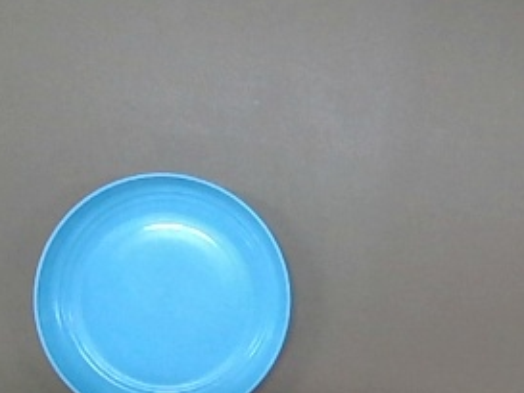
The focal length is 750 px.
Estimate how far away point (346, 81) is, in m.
0.60
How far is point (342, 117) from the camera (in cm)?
60.3
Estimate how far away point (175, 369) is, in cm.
59.8
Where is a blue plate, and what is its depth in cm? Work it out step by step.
Pixel: (164, 277)
Endpoints: (35, 300), (288, 300)
Apparent size = 288 − 35 = 253 px
Actual size ≈ 19.7 cm
Depth = focal length × actual size / apparent size = 750 × 19.7 / 253 = 58.4 cm
